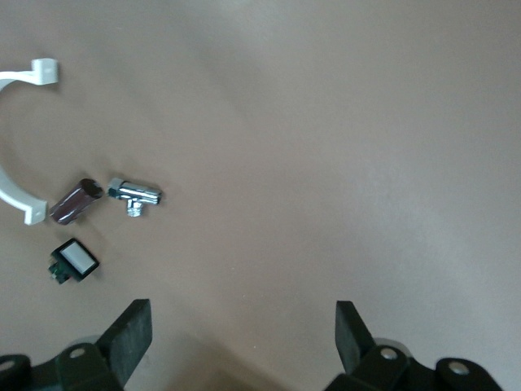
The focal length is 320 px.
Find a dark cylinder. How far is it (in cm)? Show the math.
Pixel: (87, 191)
Edge pixels: (56, 221), (97, 182)
Size in the image = sqrt((97 - 56)^2 + (221 - 182)^2) = 57 px
True size ≈ 6.6 cm
Distance from the camera = focal length * true size / size in the image = 320 * 6.6 / 57 = 37.1 cm
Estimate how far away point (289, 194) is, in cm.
36.4
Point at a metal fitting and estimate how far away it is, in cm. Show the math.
Pixel: (138, 195)
Edge pixels: (128, 214), (136, 184)
Size in the image = sqrt((136 - 128)^2 + (214 - 184)^2) = 31 px
True size ≈ 3.8 cm
Distance from the camera = focal length * true size / size in the image = 320 * 3.8 / 31 = 39.2 cm
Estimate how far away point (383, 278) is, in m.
0.385
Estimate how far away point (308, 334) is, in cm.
42.4
